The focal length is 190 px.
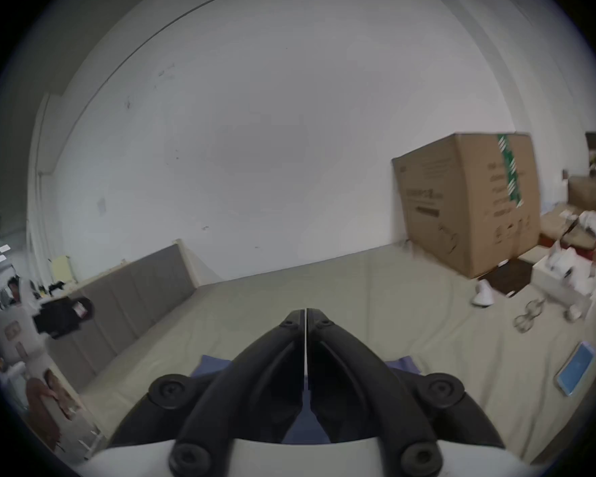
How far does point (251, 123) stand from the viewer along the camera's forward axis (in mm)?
1012

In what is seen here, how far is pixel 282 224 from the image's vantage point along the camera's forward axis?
113.6cm

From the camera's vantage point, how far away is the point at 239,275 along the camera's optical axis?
125.0cm

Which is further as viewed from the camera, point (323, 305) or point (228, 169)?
point (228, 169)

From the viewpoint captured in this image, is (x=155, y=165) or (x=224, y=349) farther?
(x=155, y=165)

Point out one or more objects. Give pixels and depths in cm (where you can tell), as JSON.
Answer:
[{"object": "phone", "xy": [577, 368]}, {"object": "shirt", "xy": [211, 363], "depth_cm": 47.5}]

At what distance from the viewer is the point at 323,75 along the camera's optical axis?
2.906 feet

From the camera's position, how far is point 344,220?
3.577 feet

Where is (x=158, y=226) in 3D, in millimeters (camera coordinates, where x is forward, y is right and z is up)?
(1242, -1092, 90)

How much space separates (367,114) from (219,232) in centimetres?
118.9

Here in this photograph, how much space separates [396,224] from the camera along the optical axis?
3.475 ft

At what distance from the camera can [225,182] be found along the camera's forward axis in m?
1.115

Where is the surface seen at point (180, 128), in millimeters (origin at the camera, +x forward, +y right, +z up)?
(1056, -849, 781)

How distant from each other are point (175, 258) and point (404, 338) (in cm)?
134.5

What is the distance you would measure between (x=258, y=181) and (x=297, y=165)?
0.814 feet

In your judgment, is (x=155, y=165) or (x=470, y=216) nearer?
(x=470, y=216)

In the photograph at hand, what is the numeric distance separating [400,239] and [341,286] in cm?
58.3

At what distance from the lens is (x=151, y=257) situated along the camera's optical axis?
0.931 meters
